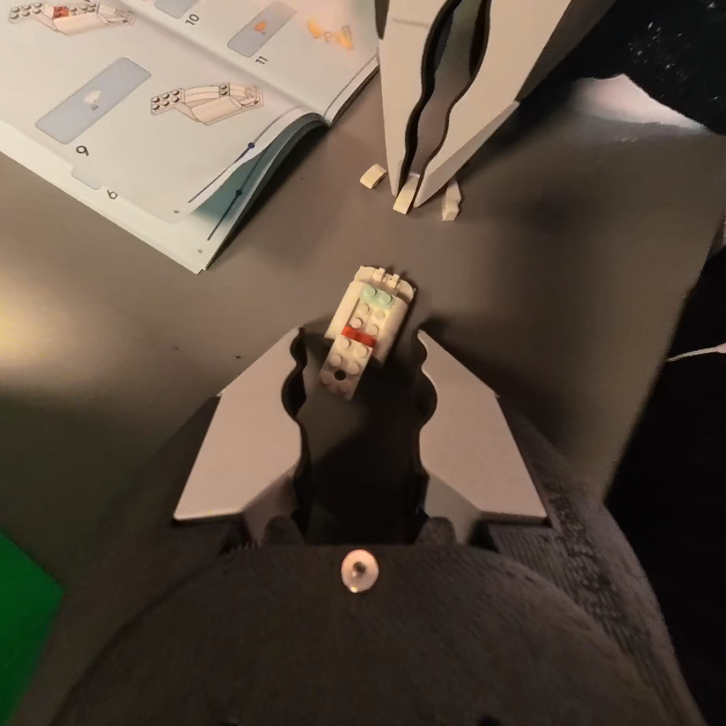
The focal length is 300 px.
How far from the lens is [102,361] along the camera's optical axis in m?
0.142

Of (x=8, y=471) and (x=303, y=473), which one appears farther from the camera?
(x=8, y=471)

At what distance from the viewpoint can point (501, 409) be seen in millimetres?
89

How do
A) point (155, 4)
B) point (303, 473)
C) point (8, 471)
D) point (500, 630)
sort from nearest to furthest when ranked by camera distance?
point (500, 630) → point (303, 473) → point (8, 471) → point (155, 4)

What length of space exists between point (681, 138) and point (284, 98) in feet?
0.886

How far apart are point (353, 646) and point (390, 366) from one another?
0.390 feet

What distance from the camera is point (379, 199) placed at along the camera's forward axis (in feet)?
0.586

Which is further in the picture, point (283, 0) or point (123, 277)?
point (283, 0)

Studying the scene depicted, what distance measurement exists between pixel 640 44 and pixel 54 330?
34.6cm

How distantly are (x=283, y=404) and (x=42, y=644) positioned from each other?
0.410ft

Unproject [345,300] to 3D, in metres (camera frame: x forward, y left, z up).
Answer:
(0.148, 0.009, 0.030)

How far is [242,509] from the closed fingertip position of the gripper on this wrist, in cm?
10.3

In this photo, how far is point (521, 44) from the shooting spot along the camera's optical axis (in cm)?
11.1

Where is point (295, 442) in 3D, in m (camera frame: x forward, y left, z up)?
(0.078, 0.017, -0.020)

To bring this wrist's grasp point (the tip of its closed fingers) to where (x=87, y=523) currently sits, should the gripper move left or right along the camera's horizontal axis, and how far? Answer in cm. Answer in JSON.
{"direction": "left", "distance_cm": 11.3}

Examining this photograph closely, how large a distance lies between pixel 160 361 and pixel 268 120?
0.132m

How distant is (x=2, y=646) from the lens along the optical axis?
0.333 feet

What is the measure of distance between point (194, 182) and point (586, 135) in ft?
0.815

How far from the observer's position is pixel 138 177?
0.456ft

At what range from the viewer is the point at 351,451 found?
0.142m

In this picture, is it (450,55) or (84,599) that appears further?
(450,55)

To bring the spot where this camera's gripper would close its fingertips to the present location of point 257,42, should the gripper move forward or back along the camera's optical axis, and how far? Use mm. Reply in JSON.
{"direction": "forward", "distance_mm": 42}

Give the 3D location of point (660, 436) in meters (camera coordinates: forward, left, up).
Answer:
(0.152, -0.149, -0.037)

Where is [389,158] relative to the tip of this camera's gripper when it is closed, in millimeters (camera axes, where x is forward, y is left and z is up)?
(7, -14, 92)

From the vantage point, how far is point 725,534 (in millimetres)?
117

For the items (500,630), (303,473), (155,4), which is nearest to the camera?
(500,630)

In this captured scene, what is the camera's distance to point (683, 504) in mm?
131
